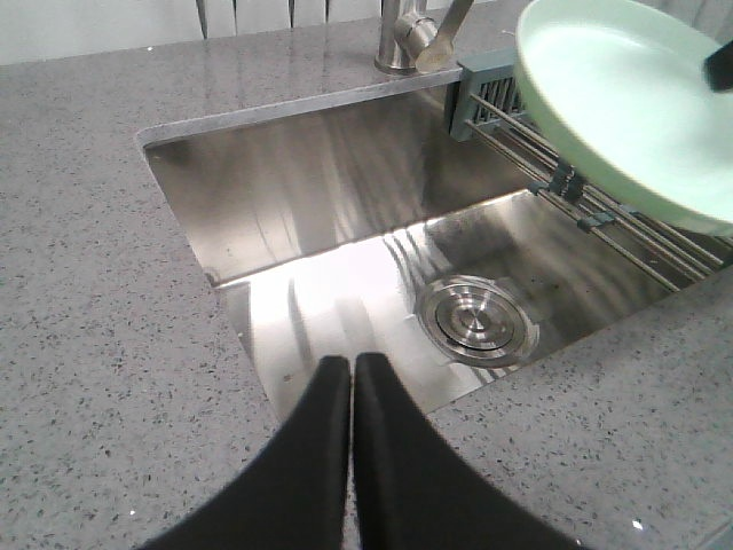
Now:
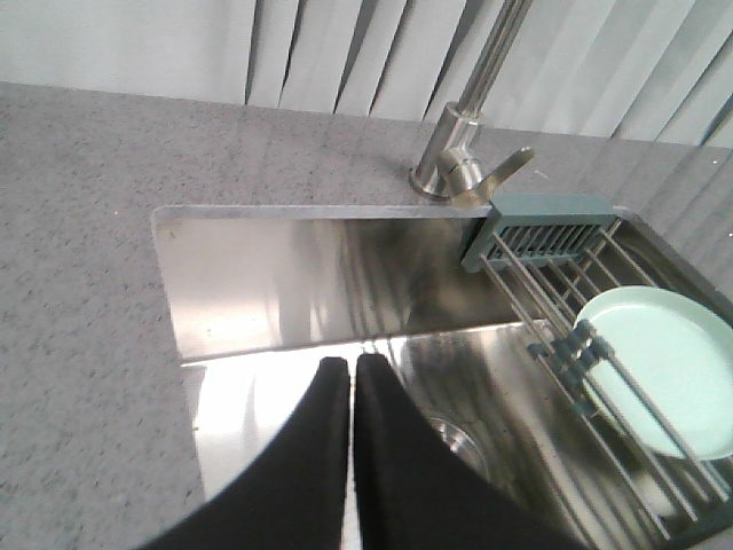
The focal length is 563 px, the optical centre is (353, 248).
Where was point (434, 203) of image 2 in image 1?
[404, 77]
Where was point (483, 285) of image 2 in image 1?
[481, 155]
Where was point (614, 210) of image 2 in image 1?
hidden
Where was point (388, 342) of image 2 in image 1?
[406, 230]
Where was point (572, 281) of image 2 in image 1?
hidden
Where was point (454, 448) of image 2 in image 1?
[482, 307]
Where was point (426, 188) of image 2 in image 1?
[393, 65]
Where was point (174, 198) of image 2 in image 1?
[153, 121]
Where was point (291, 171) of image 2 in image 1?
[258, 79]
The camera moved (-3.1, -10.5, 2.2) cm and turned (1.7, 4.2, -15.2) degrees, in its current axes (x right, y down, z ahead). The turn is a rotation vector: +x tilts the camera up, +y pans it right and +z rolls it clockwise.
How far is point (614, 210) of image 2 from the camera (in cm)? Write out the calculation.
In image 1: hidden, so can't triangulate
Estimated depth ≈ 71.5 cm
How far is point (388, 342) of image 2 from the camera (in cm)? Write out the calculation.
In image 1: (406, 230)
Lens distortion: small
Without the rotation = (406, 230) rotated by (-1.7, -4.2, 15.2) degrees = (366, 256)
Parallax in y = 256 - 342 = -86 px
Pixels from centre = 256 - 248 = 8 px
Depth = (focal length * move down - pixels from centre * move ahead) / parallax = (563 * (-10.5) - 8 * 2.2) / (-86) = (-5911.5 - 17.6) / (-86) = -5929.1 / (-86) = 68.9 cm
